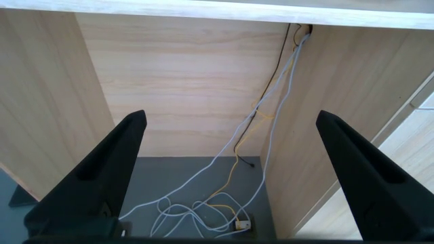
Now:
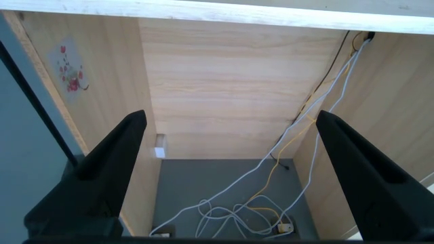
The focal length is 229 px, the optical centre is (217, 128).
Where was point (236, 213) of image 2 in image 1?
[194, 210]
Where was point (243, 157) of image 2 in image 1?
[209, 154]
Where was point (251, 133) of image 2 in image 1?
[212, 130]
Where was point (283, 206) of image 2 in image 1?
[242, 203]
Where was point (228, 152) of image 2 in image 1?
[193, 149]
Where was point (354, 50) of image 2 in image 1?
[295, 45]
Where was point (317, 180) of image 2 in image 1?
[275, 178]
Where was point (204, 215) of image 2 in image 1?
[162, 212]
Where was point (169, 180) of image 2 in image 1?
[132, 176]
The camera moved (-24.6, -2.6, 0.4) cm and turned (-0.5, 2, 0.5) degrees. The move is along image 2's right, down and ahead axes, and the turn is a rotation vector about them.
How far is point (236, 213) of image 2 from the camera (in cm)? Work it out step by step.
Same point in image 1: (194, 210)
Lens distortion: small
Without the rotation = (194, 210) rotated by (0.5, -2, -0.5) degrees = (187, 208)
Parallax in x = 187 − 236 = -49 px
Pixels from centre = 187 − 217 = -30 px
Depth = (focal length × move right − pixels from centre × move ahead) / parallax = (229 × (-24.6) − (-30) × 0.4) / (-49) = (-5633.4 − (-12)) / (-49) = -5621.4 / (-49) = 114.7 cm
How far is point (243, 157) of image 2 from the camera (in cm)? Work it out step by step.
Same point in image 1: (209, 154)
Lens distortion: small
Without the rotation = (209, 154) rotated by (0.5, -2, -0.5) degrees = (201, 152)
Parallax in x = 201 − 243 = -42 px
Pixels from centre = 201 − 217 = -16 px
Depth = (focal length × move right − pixels from centre × move ahead) / parallax = (229 × (-24.6) − (-16) × 0.4) / (-42) = (-5633.4 − (-6.4)) / (-42) = -5627 / (-42) = 134.0 cm
